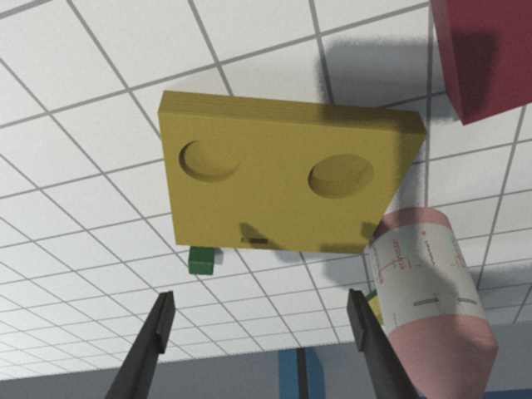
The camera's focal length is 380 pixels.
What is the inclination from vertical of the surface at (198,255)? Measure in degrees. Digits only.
0

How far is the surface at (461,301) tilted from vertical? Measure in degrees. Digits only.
0

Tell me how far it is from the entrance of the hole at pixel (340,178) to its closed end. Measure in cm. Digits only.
1.5

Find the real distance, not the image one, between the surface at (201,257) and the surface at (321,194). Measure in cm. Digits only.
11.8

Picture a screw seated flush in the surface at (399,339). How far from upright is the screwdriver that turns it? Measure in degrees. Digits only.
90

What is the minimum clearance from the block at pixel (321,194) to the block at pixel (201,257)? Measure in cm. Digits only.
2.3

